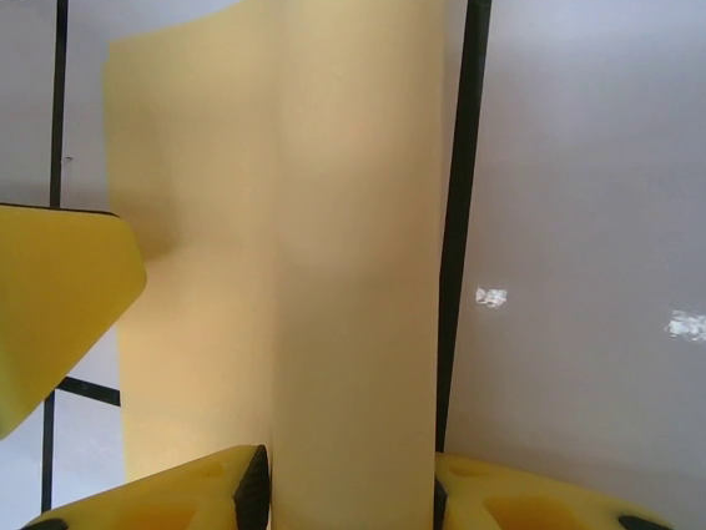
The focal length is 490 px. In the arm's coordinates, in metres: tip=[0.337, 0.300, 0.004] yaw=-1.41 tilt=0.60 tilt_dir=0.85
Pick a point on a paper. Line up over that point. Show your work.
Paper: pixel (354, 232)
Where the gripper would land: (339, 468)
Error right in the picture: about 0.013 m
Error up in the picture: about 0.042 m
Picture right, in the arm's axes = (cos(yaw), sin(yaw)) = (cos(-1.41), sin(-1.41)) = (0.160, -0.987)
Picture up, in the arm's axes = (-sin(yaw), cos(yaw)) = (0.987, 0.160)
Move = error right * picture right + error up * picture up = 0.013 * (0.160, -0.987) + 0.042 * (0.987, 0.160) = (0.044, -0.006) m
New position = tip + move = (0.337, 0.300) + (0.044, -0.006) = (0.381, 0.294) m
Distance to move = sqrt(0.044^2 + (-0.006)^2) = 0.044 m
Lined up before the move (within 0.02 m)? 0.044 >= 0.02, so no
